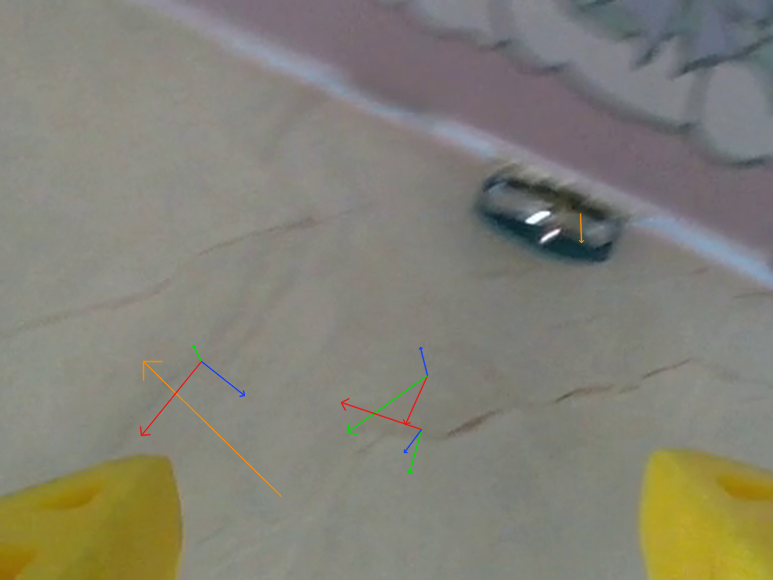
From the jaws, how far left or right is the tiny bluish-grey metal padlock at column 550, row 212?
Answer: right by 2.3 cm
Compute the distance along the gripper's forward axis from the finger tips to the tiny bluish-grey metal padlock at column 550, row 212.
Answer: 4.2 cm
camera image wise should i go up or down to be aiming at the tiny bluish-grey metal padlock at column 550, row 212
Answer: up
